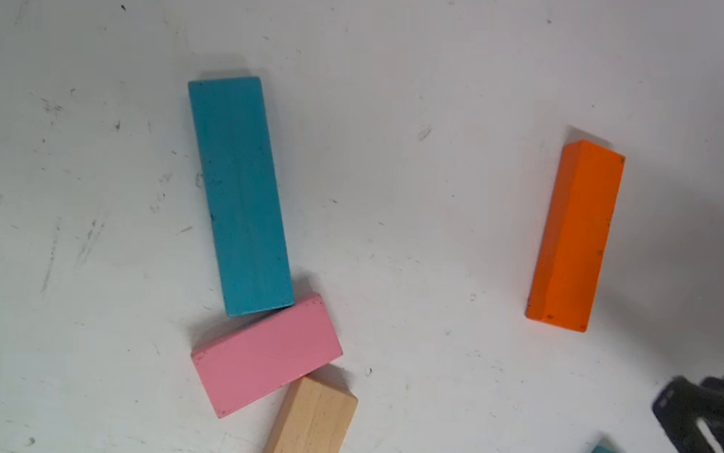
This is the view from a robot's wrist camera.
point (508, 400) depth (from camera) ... 0.249 metres
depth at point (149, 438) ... 0.195 metres
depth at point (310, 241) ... 0.222 metres
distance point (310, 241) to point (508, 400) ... 0.131 metres
